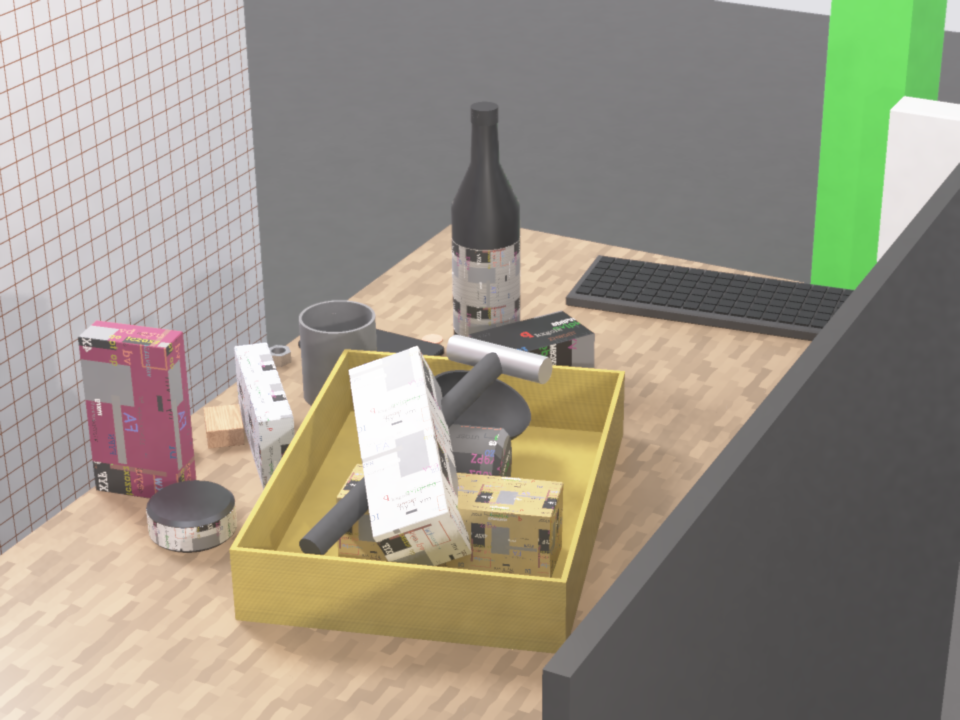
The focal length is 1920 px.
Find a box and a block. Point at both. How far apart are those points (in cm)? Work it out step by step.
Box: pixel (137, 407), depth ~ 186.7 cm
Block: pixel (224, 426), depth ~ 200.3 cm
Difference across the image ~ 7.1 cm
Depth difference = 200.3 - 186.7 = 13.6 cm
Distance = sqrt(difference across the image**2 + depth difference**2) = sqrt(7.1**2 + 13.6**2) = 15.3 cm
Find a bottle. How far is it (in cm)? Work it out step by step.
Location: (485, 235)
Opposite edges: (484, 102), (486, 329)
Apparent size = sqrt((486 - 484)**2 + (329 - 102)**2) = 227 px
Physical size ~ 25.4 cm
Distance from the camera = focal length * physical size / apparent size = 1920 * 25.4 / 227 = 214.8 cm
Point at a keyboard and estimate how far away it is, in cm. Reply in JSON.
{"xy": [707, 297], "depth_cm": 228.0}
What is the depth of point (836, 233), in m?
3.93
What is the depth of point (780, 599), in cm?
167.5
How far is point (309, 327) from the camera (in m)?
2.09
